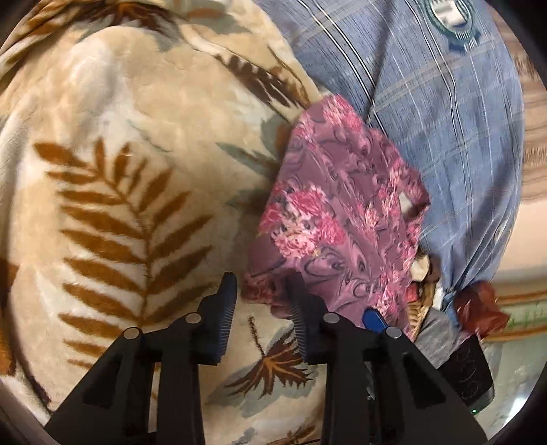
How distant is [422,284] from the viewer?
0.43 metres

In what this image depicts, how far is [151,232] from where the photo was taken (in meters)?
0.12

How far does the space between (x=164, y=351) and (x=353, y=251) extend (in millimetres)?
136

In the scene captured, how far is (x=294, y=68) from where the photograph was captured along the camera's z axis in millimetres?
202

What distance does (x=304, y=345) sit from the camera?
2.81 inches

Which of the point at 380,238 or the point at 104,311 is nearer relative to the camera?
the point at 104,311

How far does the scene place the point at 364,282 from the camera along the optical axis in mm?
155

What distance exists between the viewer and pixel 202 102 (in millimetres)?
145

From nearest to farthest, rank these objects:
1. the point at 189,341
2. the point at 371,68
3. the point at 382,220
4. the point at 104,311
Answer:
the point at 189,341 → the point at 104,311 → the point at 371,68 → the point at 382,220

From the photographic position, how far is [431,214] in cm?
33.8

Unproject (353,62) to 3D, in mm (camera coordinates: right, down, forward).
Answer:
(115, -208, 193)

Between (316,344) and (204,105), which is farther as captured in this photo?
(204,105)

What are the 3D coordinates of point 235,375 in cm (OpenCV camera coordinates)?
(-2.4, 12.5, 14.1)

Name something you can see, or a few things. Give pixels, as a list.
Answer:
- blue plaid sheet [444, 113]

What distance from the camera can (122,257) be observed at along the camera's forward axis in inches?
4.08

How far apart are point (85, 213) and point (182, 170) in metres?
0.07

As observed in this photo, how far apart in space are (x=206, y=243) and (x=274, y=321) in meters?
0.09

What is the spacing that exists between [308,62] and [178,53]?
0.17 meters
